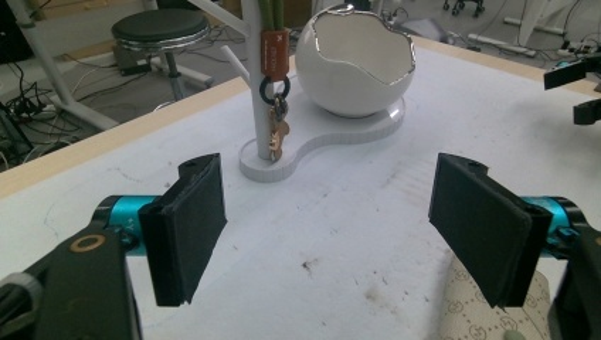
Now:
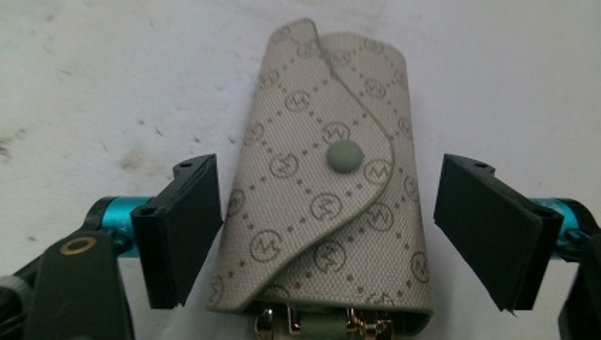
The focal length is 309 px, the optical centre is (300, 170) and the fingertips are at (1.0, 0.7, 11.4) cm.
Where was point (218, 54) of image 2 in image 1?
[417, 239]
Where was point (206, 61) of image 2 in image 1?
[410, 242]
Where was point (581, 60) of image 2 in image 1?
out of view
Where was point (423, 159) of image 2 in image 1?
out of view
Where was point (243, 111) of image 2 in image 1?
[434, 282]
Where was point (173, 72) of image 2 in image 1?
[391, 244]
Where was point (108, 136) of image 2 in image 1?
[358, 276]
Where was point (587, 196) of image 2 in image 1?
out of view
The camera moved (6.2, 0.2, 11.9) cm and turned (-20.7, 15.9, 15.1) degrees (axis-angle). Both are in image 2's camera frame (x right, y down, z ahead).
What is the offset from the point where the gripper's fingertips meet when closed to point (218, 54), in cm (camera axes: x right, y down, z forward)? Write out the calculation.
Same point in image 1: (417, 239)
Lens distortion: small
Without the rotation = (417, 239) rotated by (20.7, -15.9, -15.1) degrees = (325, 106)
Parallax in x = 325 − 218 = 107 px
Pixels from centre = 325 − 300 = 25 px
Depth = (focal length × move right − pixels from centre × move ahead) ÷ parallax = (309 × 6.2 − 25 × 11.9) ÷ 107 = (1915.8 − 297.5) ÷ 107 = 1618.3 ÷ 107 = 15.1 cm
Right of the camera = (x − centre x) × depth ÷ focal length = (218 − 300) × 15.1 ÷ 309 = -4.0 cm
Down from the camera = (y − centre y) × depth ÷ focal length = (54 − 170) × 15.1 ÷ 309 = -5.7 cm
From the fingertips = (right, down, depth) − fingertips = (-4.0, -5.7, 15.1) − (1.0, 0.7, 11.4) = (-5.0, -6.4, 3.7) cm
Is that point where the fingertips would close? no
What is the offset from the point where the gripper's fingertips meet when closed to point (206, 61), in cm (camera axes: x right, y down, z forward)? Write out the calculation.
Same point in image 1: (410, 242)
Lens distortion: small
Without the rotation = (410, 242) rotated by (20.7, -15.9, -15.1) degrees = (319, 110)
Parallax in x = 319 − 206 = 113 px
Pixels from centre = 319 − 300 = 19 px
Depth = (focal length × move right − pixels from centre × move ahead) ÷ parallax = (309 × 6.2 − 19 × 11.9) ÷ 113 = (1915.8 − 226.1) ÷ 113 = 1689.7 ÷ 113 = 15.0 cm
Right of the camera = (x − centre x) × depth ÷ focal length = (206 − 300) × 15.0 ÷ 309 = -4.6 cm
Down from the camera = (y − centre y) × depth ÷ focal length = (61 − 170) × 15.0 ÷ 309 = -5.3 cm
From the fingertips = (right, down, depth) − fingertips = (-4.6, -5.3, 15.0) − (1.0, 0.7, 11.4) = (-5.6, -6.0, 3.6) cm
Is that point where the fingertips would close? no
